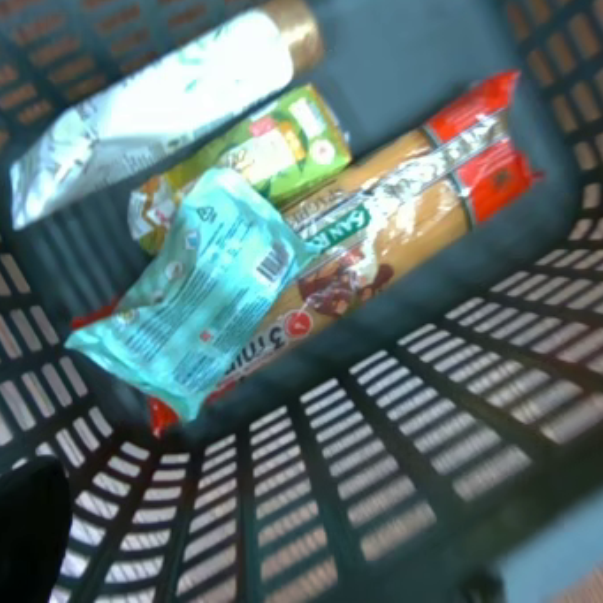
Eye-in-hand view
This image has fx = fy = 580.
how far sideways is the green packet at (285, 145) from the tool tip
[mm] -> left 32
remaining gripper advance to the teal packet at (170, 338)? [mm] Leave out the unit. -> 204
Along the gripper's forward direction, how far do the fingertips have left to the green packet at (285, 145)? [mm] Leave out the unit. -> 273
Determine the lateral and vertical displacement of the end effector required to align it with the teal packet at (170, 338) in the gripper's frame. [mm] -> left 94, down 95
